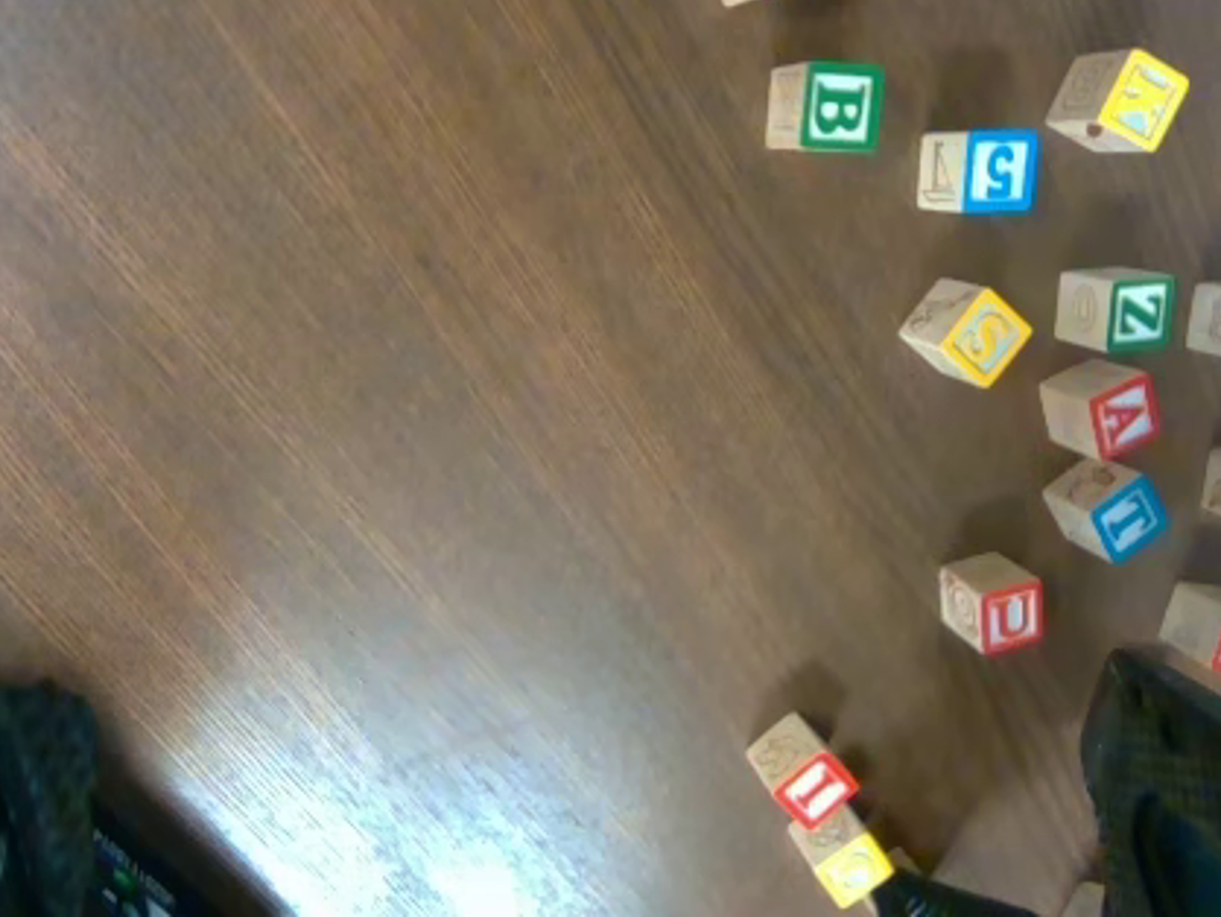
### I want to know how far the block at pixel 962,331 is from the camera. Roughly is fine. Tell me briefly.
371 mm or so.

### the block at pixel 962,331 how wide
Roughly is fine. Tell me briefly.
Just about 40 mm.

